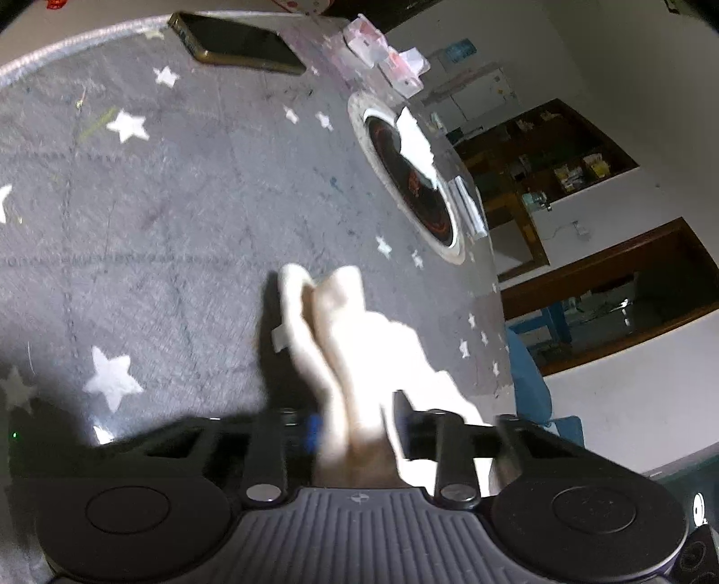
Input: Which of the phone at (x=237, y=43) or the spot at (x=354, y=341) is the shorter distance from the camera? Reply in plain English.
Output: The spot at (x=354, y=341) is closest.
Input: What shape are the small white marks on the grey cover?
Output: Five-pointed stars
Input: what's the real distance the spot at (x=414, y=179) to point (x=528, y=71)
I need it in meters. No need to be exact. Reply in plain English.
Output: It's about 4.75 meters.
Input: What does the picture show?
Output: A gripper is at a bunched cream cloth on a grey star-patterned table, with a phone, a round dark inset and pink containers farther back.
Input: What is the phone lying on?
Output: It is lying on a table with a grey star-patterned cover.
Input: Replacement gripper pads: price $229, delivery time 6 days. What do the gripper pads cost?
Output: The gripper pads cost $229.
